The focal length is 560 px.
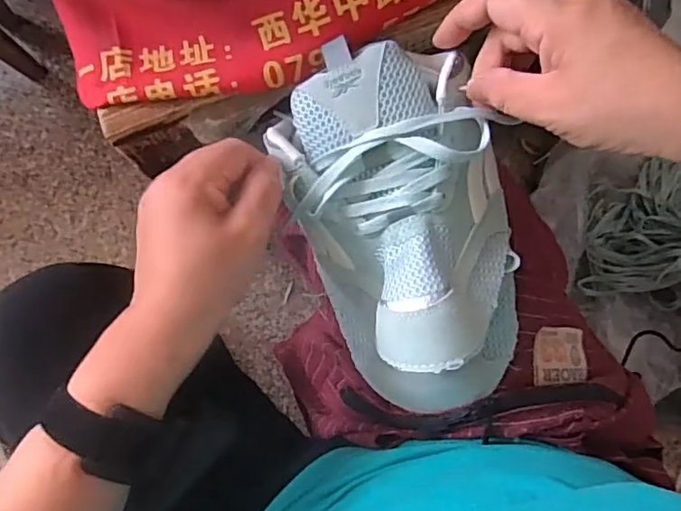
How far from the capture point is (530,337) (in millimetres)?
368

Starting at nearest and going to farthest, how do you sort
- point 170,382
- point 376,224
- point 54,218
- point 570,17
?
point 570,17, point 170,382, point 376,224, point 54,218

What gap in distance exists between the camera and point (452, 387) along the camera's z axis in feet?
1.152

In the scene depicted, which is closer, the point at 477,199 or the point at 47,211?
the point at 477,199

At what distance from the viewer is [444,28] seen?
0.318 meters

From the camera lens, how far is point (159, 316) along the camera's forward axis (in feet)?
0.968

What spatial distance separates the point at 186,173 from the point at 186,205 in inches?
0.76

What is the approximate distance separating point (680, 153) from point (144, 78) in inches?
12.01

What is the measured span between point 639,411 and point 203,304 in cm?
31.3

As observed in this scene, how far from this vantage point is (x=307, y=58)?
1.164 feet

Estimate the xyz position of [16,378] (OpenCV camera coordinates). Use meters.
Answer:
(-0.219, 0.083, 0.379)

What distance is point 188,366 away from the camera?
0.302 m

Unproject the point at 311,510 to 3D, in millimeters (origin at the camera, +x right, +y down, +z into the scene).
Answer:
(-18, 153, 336)

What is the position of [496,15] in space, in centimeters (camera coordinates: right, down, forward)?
(8.0, -12.3, 28.7)

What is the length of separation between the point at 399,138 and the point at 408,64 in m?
0.052

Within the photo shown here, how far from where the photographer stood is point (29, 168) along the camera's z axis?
0.828m

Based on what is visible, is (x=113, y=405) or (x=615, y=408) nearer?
(x=113, y=405)

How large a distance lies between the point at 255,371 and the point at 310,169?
53.1cm

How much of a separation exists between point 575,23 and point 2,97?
0.858m

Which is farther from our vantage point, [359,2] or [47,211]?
[47,211]

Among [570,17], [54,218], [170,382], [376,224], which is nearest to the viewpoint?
[570,17]

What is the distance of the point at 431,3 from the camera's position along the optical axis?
14.05 inches

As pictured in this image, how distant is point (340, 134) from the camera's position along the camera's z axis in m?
0.333
